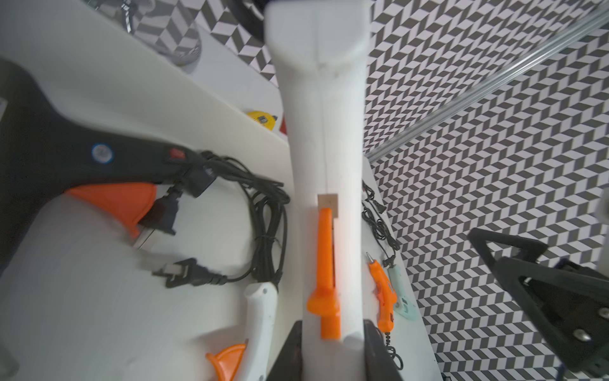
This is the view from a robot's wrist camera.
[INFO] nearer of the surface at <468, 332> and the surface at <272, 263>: surface at <272, 263>
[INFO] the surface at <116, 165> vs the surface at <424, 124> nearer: surface at <116, 165>
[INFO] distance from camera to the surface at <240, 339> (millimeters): 206
